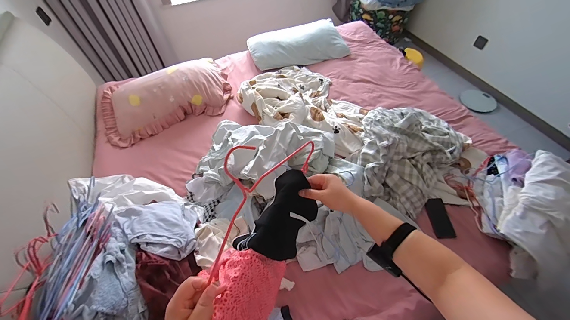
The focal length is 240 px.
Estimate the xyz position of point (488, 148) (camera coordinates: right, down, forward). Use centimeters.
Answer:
(97.9, -5.5, 117.7)

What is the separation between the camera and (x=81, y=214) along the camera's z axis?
2.773 ft

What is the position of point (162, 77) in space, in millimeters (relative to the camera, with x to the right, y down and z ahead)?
(-706, -477, 1418)

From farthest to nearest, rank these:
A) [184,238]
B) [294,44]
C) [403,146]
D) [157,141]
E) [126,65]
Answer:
[126,65] > [294,44] > [157,141] > [403,146] > [184,238]

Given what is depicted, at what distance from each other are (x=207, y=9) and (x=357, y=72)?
1.64 metres

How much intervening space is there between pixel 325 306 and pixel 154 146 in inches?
44.30

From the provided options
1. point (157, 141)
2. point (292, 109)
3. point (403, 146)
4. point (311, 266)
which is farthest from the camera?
point (157, 141)

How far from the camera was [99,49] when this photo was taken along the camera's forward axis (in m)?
2.01

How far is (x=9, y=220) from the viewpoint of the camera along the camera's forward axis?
2.673ft

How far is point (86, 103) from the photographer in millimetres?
1344

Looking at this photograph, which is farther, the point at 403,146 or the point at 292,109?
the point at 292,109

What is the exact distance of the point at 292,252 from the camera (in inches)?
25.16

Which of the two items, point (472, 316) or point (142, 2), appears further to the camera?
point (142, 2)

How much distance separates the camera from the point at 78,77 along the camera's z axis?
4.496 feet

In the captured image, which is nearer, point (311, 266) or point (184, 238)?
point (184, 238)

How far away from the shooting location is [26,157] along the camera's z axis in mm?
932

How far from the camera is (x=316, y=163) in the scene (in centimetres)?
101.8

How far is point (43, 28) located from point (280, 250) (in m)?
2.36

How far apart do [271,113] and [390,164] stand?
0.62m

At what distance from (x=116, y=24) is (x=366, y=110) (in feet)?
6.67

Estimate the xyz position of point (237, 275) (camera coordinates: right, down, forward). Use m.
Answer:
(-0.086, 0.211, 0.445)

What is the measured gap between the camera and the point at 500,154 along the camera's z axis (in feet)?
3.70

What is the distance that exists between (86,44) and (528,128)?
372.4 cm
